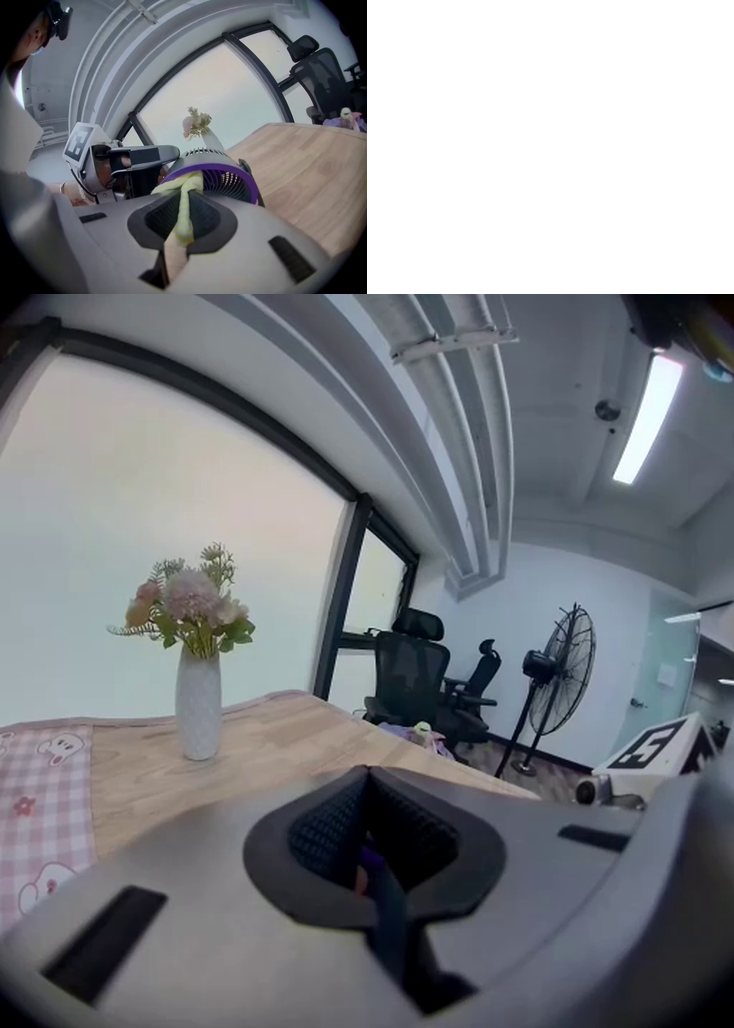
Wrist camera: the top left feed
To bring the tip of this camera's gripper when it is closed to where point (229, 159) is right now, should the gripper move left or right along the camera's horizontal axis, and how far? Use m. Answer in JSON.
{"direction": "right", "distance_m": 0.065}

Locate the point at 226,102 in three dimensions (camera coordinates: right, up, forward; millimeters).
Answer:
(449, 492, 836)

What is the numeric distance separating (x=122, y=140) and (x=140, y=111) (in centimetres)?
73.1

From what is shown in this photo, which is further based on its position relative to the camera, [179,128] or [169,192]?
[179,128]

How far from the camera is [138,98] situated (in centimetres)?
103.6

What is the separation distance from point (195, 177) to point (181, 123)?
1.021 m

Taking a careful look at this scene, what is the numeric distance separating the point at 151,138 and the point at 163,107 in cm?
48.7

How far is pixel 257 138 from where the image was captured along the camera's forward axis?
1.325 feet

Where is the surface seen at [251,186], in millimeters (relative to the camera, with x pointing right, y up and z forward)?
(84, -50, 88)

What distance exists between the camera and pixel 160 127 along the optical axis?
46.34 inches

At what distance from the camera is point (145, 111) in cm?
119.0

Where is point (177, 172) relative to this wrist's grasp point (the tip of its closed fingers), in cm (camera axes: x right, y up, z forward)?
(-0.3, 2.0, 0.2)

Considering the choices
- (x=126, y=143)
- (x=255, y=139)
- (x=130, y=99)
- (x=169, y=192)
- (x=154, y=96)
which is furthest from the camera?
(x=126, y=143)

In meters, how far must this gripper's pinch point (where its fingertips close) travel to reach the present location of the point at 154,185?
0.064

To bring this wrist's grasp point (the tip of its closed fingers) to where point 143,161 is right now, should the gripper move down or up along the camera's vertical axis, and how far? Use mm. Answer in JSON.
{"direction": "up", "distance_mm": 34}

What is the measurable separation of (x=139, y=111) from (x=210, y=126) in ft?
3.613

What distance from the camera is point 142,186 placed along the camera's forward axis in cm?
14.0

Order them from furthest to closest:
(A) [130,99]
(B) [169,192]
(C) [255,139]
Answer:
1. (A) [130,99]
2. (C) [255,139]
3. (B) [169,192]

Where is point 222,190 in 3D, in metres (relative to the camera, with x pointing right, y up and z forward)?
(0.062, -0.071, 0.130)

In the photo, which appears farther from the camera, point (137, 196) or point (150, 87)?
point (150, 87)

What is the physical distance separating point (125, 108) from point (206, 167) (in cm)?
141.0

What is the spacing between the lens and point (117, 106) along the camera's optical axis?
3.002 ft

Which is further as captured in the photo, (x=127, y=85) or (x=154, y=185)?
(x=127, y=85)

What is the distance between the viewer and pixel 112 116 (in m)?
0.989

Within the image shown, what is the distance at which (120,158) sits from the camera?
0.335 feet

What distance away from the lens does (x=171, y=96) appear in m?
1.014

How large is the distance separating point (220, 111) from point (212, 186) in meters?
0.947
